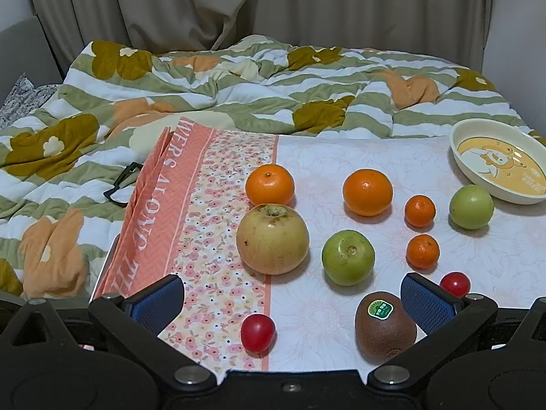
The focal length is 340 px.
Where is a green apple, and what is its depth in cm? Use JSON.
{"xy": [348, 253], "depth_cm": 30.8}
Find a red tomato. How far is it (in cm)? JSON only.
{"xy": [258, 327], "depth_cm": 27.6}
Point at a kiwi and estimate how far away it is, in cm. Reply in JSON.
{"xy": [386, 331], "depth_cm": 25.2}
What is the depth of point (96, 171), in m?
0.772
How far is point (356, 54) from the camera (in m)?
1.237
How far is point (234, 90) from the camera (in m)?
1.013
